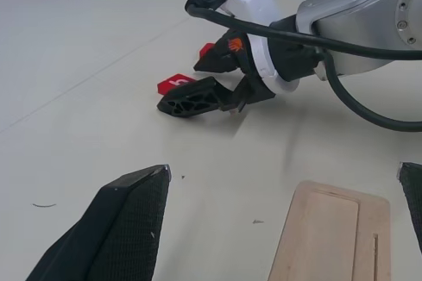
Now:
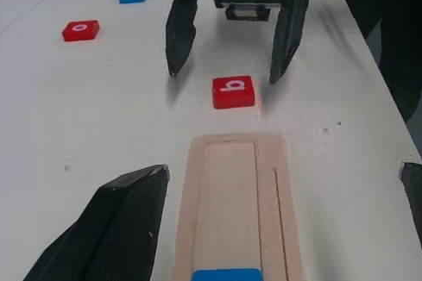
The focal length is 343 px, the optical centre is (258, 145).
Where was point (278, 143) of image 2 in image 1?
[383, 209]
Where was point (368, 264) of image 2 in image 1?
out of view
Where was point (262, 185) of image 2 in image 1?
[361, 249]
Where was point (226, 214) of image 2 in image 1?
[320, 267]
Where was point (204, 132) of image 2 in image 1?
[310, 177]
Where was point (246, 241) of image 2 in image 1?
out of view
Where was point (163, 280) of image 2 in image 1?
out of view
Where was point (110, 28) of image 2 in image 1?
hidden
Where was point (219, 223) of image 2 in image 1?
[312, 275]
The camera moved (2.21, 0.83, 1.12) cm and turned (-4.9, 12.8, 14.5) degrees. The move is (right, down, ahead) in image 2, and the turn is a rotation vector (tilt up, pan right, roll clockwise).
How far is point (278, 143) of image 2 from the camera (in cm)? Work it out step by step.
In image 1: (383, 209)
Lens distortion: small
With the camera's turn undone = (383, 209) rotated by (4.9, -12.8, -14.5) degrees = (309, 155)
Disparity in x = 309 - 278 = 31 px
Pixels from centre = 309 - 258 = 51 px
Depth = (focal length * move right - pixels from centre * move ahead) / disparity = (343 * 2.21 - 51 * 1.12) / 31 = (758.03 - 57.12) / 31 = 700.91 / 31 = 22.6 cm
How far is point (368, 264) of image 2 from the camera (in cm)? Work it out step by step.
In image 1: out of view, so can't triangulate
Estimated depth ~ 16.4 cm
